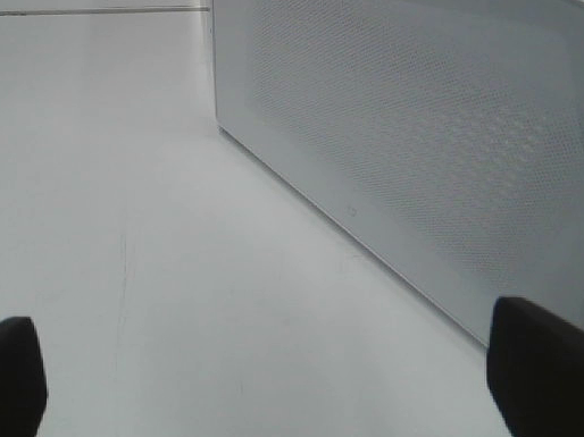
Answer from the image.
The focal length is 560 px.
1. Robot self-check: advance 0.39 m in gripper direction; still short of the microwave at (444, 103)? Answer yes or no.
no
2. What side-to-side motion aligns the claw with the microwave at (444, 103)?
0.103 m to the right
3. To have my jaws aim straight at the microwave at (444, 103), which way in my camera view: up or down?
up
